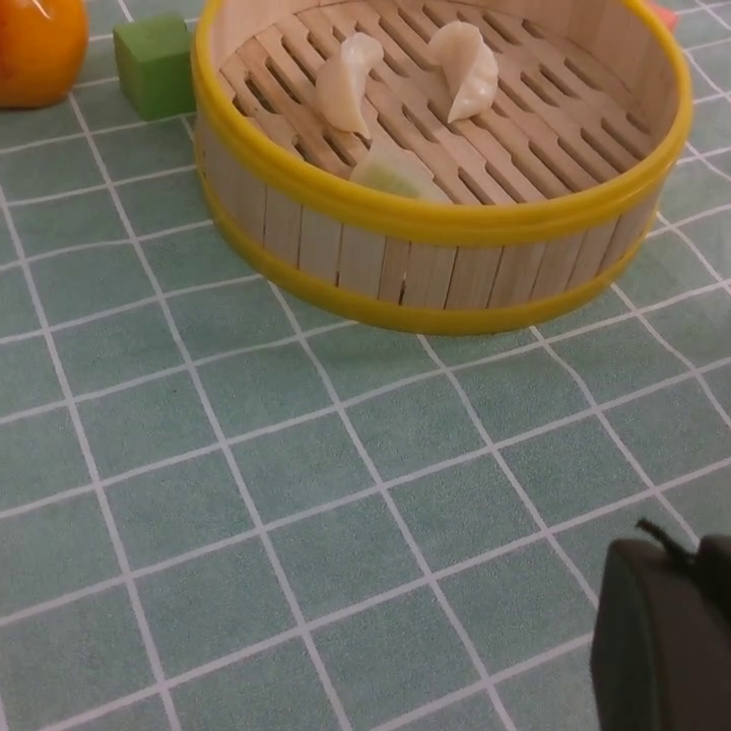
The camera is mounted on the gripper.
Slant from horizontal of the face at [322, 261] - 89°
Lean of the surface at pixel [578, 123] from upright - 87°
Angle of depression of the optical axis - 49°
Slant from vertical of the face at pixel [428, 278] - 0°
